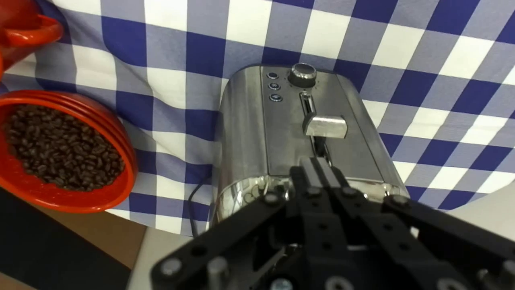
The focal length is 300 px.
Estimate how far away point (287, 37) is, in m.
0.31
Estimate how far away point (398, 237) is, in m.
0.09
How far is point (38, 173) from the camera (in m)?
0.36
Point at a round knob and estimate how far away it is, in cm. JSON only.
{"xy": [303, 75], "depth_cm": 27.6}
